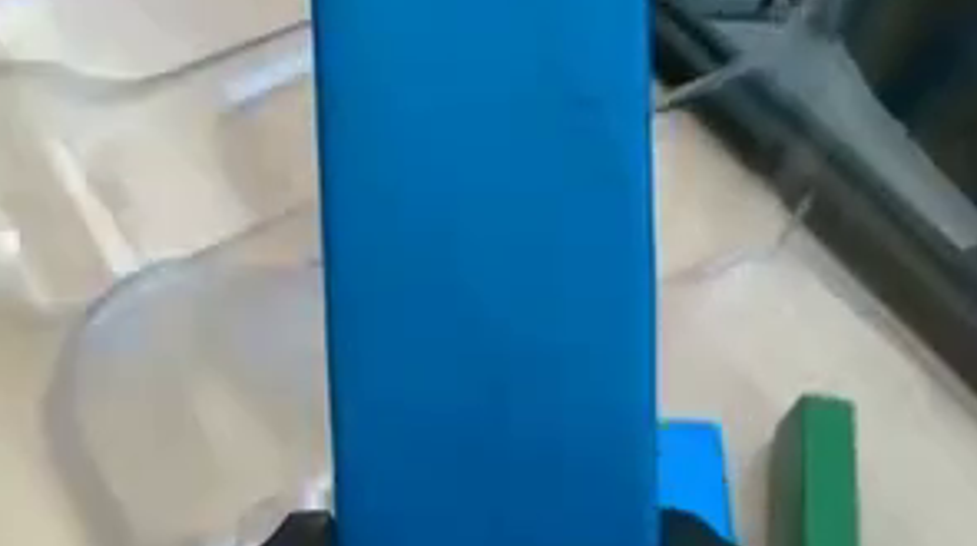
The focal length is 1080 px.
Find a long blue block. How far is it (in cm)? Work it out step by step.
Pixel: (481, 266)
Opposite edges: (329, 354), (653, 340)
Size in pixels = sqrt((653 - 329)^2 + (354 - 340)^2) = 324 px
Real size ≈ 2.9 cm
Depth = focal length * real size / size in pixels = 1080 * 2.9 / 324 = 9.7 cm
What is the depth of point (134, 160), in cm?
35.8
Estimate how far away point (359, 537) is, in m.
0.096
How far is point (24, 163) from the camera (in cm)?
35.5
